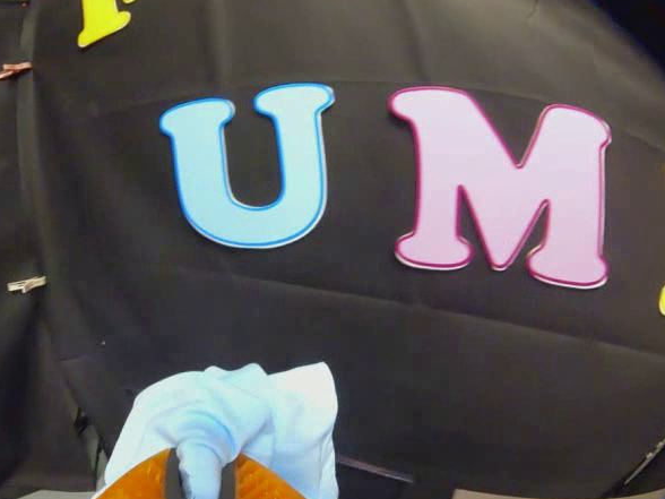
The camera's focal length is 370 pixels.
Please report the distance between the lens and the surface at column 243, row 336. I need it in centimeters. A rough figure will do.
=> about 70 cm
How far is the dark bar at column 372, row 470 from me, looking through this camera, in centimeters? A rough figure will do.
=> about 67 cm
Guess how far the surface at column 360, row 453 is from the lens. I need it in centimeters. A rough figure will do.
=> about 67 cm
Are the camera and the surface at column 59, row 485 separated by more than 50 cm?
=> yes
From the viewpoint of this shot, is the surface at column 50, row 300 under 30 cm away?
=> no
